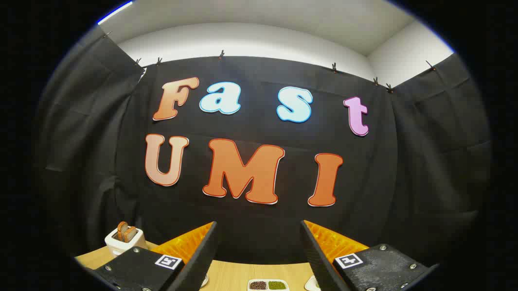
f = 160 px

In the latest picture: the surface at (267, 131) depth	72.9cm.
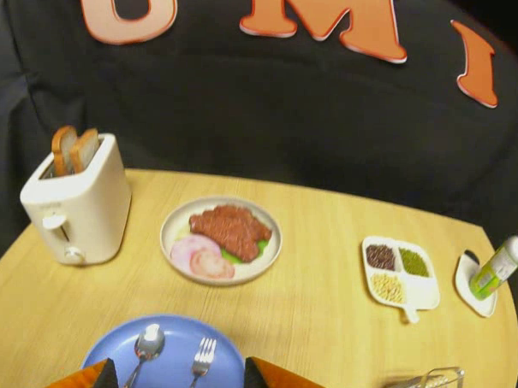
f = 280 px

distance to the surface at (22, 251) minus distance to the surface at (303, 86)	-16.3cm.
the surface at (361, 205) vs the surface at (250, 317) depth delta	28.9cm.
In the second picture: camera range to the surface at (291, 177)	72.1cm.
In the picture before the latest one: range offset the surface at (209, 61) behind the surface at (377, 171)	15.0cm.
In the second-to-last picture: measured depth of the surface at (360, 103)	75.8cm.
